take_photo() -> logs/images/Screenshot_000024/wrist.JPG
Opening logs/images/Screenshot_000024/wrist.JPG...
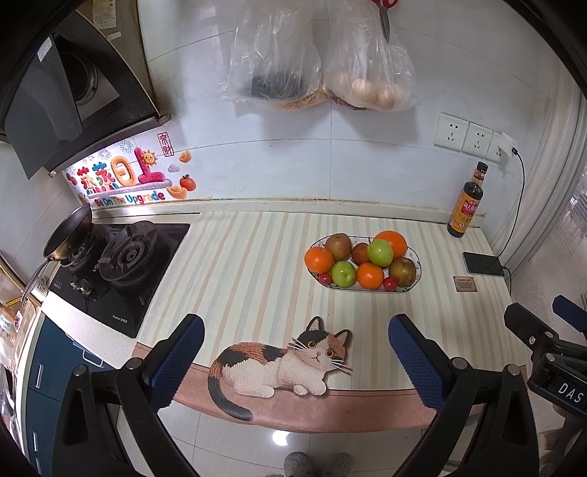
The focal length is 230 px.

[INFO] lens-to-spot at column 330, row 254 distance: 0.48 m
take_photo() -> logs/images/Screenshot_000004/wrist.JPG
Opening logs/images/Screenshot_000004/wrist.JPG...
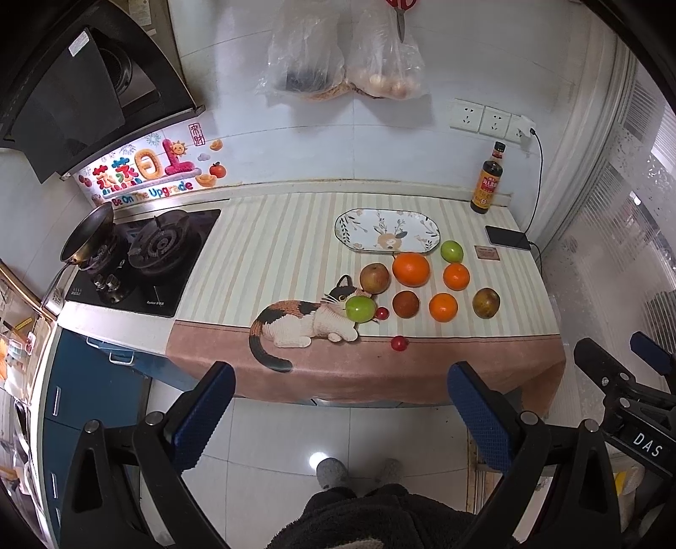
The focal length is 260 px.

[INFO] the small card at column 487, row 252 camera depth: 0.64 m
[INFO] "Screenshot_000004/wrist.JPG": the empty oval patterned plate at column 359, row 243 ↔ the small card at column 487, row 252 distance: 0.36 m
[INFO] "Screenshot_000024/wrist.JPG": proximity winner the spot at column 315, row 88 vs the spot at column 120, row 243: the spot at column 315, row 88
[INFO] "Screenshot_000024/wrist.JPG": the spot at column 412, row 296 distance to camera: 0.46 m
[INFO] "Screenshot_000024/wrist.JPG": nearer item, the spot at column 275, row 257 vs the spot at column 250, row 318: the spot at column 250, row 318
